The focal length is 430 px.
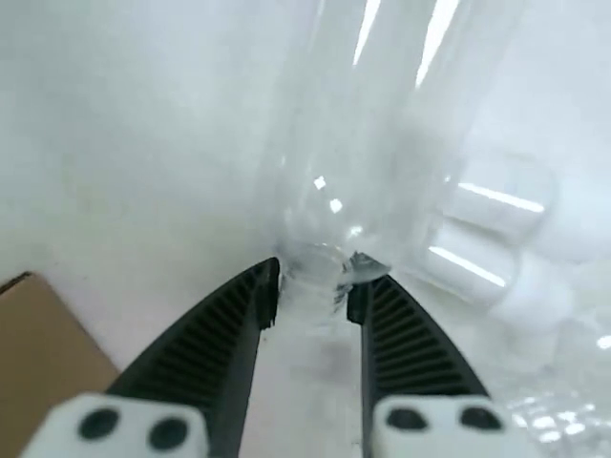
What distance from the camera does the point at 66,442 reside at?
6.9cm

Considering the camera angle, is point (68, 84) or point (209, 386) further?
point (68, 84)

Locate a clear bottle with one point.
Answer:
(382, 114)

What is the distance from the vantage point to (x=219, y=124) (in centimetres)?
12.8

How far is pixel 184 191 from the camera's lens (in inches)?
5.35

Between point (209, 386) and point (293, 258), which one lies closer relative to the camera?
point (209, 386)

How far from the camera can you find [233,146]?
130 millimetres

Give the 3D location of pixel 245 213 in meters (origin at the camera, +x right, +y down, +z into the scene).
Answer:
(-0.017, -0.003, 0.136)

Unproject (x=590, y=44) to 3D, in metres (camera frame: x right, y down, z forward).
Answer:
(0.073, -0.045, 0.109)

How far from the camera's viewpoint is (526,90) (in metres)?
0.11

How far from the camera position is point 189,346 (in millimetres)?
95

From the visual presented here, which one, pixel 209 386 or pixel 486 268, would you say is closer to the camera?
pixel 209 386

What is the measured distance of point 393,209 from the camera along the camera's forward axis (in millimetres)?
126

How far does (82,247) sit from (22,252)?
23 mm

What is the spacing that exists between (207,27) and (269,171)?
0.04 metres

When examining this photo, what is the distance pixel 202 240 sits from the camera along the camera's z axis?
0.462 feet

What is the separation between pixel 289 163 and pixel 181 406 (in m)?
0.07

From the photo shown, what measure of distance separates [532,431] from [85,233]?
16.7cm
